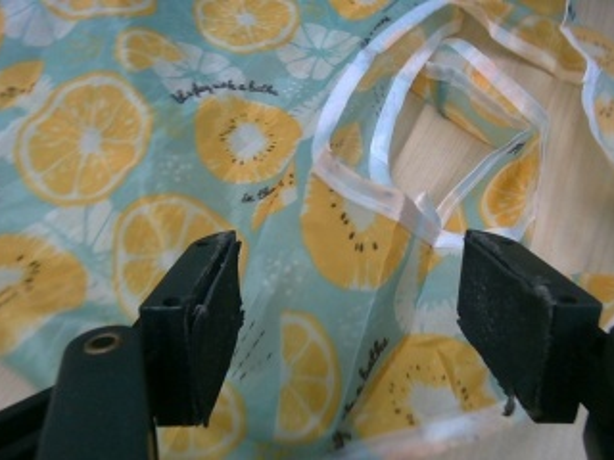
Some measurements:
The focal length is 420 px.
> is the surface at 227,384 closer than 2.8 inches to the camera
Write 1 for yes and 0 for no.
0
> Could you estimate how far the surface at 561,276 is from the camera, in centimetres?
It's 7.4 centimetres away.
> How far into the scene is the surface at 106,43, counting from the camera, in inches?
Approximately 8.2 inches.
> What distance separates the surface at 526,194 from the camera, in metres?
It's about 0.192 metres away.
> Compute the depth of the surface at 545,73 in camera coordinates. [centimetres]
Close to 24.2 centimetres.
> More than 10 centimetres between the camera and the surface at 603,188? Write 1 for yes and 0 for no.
1
